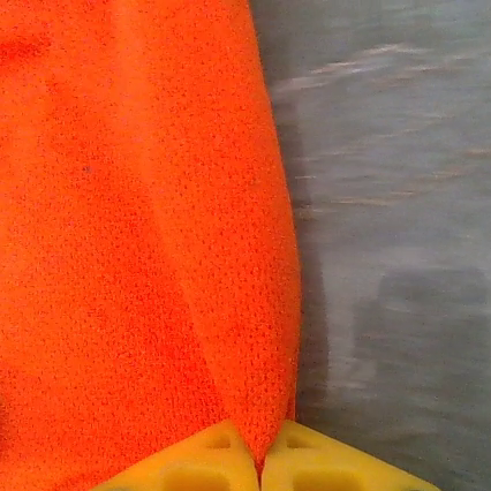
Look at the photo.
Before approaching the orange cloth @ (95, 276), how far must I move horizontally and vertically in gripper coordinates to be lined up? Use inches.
Left: 1.6in, then up: 0.9in.
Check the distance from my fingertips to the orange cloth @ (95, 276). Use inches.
About 2.2in.
